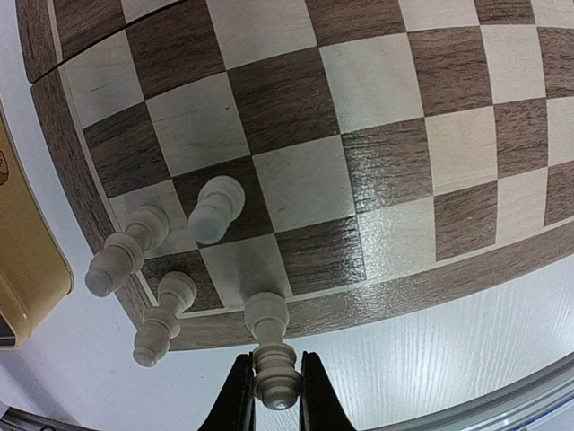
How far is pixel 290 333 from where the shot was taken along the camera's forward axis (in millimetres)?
131

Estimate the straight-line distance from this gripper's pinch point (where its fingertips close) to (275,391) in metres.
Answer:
0.02

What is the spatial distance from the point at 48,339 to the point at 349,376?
23.4cm

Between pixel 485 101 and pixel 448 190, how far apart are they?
3.7 cm

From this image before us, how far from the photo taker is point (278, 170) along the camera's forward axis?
103 mm

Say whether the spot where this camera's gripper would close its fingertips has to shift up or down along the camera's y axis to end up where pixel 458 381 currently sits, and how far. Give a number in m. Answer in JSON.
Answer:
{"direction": "down", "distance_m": 0.077}

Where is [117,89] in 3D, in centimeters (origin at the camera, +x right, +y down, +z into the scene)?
(-5.8, -4.4, 9.4)

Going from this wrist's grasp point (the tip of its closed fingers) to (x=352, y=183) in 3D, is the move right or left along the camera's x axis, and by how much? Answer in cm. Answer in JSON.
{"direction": "right", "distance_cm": 2.6}

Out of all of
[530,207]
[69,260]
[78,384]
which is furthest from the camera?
[78,384]

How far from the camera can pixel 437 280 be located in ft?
0.39

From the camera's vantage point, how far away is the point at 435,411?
0.643 feet

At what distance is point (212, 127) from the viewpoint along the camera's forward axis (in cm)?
9.9

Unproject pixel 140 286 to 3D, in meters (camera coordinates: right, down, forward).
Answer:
(-0.062, 0.034, 0.125)

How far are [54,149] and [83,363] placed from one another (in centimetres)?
18.4

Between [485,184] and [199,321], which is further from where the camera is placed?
[199,321]

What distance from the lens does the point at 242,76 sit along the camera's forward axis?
0.09 metres

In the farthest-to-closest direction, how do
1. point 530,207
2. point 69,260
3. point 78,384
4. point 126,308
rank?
1. point 78,384
2. point 69,260
3. point 126,308
4. point 530,207

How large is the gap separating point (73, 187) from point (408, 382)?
232mm

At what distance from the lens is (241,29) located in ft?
0.28

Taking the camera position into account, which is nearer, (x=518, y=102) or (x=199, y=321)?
(x=518, y=102)

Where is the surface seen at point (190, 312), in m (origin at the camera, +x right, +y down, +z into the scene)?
(-0.040, 0.046, 0.129)

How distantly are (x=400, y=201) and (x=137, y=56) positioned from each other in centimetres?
10.7

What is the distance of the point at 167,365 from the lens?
18.0cm

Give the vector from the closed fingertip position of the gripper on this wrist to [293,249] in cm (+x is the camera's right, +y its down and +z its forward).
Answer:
(0.6, -3.8, 2.1)

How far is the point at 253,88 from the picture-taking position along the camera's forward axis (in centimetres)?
9.3

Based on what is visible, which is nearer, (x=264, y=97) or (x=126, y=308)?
(x=264, y=97)

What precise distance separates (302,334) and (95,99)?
131 mm
